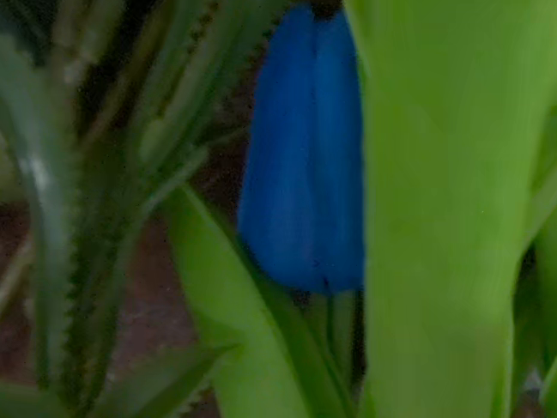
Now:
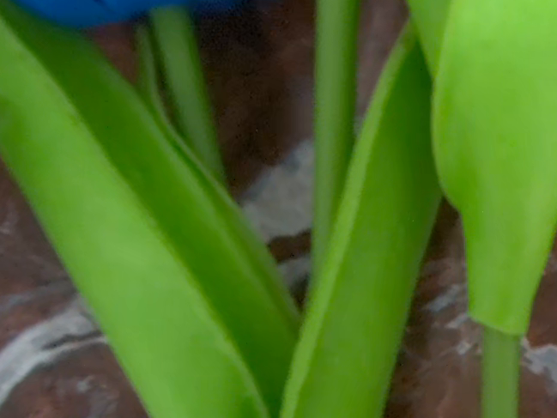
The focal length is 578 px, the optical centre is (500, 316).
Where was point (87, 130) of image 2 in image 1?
[291, 363]
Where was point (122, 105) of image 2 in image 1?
[305, 341]
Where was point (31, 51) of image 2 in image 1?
[267, 306]
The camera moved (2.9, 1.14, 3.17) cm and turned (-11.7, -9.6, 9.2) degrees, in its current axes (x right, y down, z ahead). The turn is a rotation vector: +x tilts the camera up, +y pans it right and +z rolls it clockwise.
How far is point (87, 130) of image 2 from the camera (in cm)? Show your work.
Same point in image 1: (291, 363)
Lens distortion: small, but non-square pixels can throw off triangulation
Depth by eye ≈ 6.5 cm
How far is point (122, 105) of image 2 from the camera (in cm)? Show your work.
Same point in image 1: (305, 341)
Lens distortion: small, but non-square pixels can throw off triangulation
Depth by eye ≈ 7.0 cm
